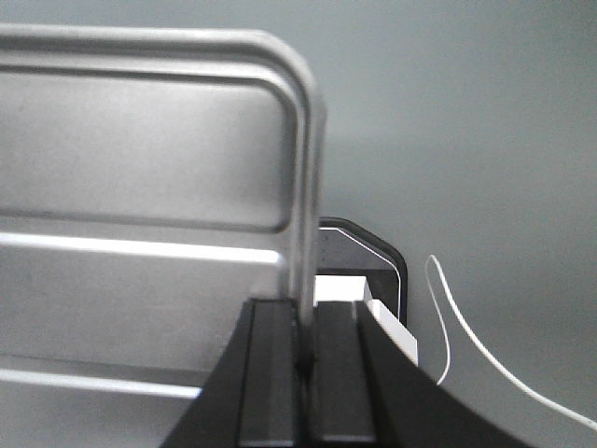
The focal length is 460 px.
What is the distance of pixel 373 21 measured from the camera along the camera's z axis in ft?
3.063

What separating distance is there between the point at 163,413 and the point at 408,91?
0.886m

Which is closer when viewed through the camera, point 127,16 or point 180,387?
point 180,387

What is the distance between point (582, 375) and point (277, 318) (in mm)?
1104

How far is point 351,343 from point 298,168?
0.151 ft

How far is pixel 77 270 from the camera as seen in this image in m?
0.124

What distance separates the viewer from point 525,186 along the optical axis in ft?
3.104

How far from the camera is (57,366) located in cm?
13.8

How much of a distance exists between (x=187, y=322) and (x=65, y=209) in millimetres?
44

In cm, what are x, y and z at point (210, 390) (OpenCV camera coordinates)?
(-1.6, 3.3, 8.4)

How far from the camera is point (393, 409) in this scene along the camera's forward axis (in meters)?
0.075

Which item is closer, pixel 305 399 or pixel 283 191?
pixel 305 399

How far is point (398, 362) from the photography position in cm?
9.0

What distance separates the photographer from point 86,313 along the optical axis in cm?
12.7

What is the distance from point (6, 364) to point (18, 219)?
0.047 m

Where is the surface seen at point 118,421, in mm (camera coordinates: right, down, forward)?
(-56, 66, 143)

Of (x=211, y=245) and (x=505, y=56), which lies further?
(x=505, y=56)

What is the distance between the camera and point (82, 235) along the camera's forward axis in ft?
0.402

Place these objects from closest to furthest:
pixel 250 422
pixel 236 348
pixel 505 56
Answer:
pixel 250 422, pixel 236 348, pixel 505 56

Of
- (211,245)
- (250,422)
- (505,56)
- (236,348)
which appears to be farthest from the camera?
(505,56)

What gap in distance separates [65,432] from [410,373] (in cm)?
12.1

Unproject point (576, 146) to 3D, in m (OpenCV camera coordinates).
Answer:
(0.561, -0.129, 0.936)

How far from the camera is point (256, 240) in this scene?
12.3 cm
